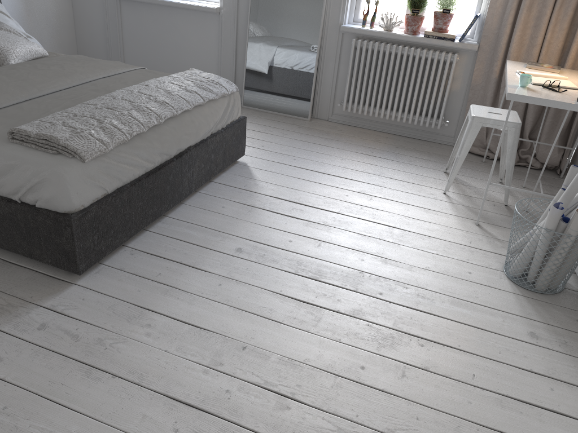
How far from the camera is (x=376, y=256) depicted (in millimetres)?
2571

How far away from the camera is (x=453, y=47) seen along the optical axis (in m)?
3.83

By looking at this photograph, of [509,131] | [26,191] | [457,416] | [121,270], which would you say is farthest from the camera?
[509,131]

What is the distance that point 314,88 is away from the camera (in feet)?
14.3

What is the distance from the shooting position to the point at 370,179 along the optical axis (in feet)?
11.2

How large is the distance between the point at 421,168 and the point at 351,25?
53.6 inches

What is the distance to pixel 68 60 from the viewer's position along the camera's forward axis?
3161mm

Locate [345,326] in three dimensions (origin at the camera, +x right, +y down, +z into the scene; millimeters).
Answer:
(235, 464, 2071)

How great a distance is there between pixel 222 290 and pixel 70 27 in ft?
13.4

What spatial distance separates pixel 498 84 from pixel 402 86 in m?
0.75

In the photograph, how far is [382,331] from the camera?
2.06 m

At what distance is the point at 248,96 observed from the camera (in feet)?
15.0

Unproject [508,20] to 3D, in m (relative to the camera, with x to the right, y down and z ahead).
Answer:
(1.57, -1.39, 3.57)

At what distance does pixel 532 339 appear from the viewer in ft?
6.90

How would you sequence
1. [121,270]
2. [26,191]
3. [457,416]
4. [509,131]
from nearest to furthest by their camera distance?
1. [457,416]
2. [26,191]
3. [121,270]
4. [509,131]

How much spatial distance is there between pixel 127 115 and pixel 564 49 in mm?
3076

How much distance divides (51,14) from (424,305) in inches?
177

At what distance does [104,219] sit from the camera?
2.21m

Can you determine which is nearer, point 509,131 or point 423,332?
point 423,332

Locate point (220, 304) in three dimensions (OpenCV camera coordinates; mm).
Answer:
(-288, 382, 2123)

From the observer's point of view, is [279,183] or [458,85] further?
[458,85]

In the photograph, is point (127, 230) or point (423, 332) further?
point (127, 230)

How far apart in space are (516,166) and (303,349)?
9.08 feet
